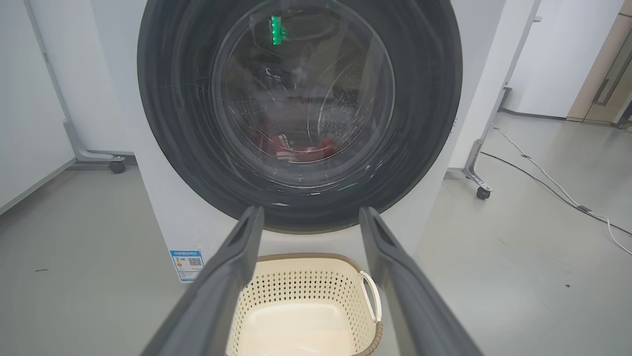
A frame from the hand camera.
Query: How far away from the viewer does the spot at 522,149 sit?
(1) 171.3 cm
(2) 31.5 cm
(3) 97.4 cm
(4) 55.3 cm
Result: (1) 171.3 cm
Query: Could you check which is nearer to the camera, the spot at 252,37 or the spot at 495,234?
(1) the spot at 252,37
(2) the spot at 495,234
Result: (1) the spot at 252,37
Query: depth check: the spot at 580,154 vs the spot at 469,174, which is farther
(1) the spot at 580,154
(2) the spot at 469,174
Result: (1) the spot at 580,154
Query: How far does the spot at 493,155 lie from the point of view of this shot?
(1) 556.6 cm
(2) 155.5 cm
(3) 294.2 cm
Result: (2) 155.5 cm
Query: So how far away from us is the spot at 87,321 in this picture?
(1) 22.6 cm
(2) 48.2 cm
Result: (2) 48.2 cm
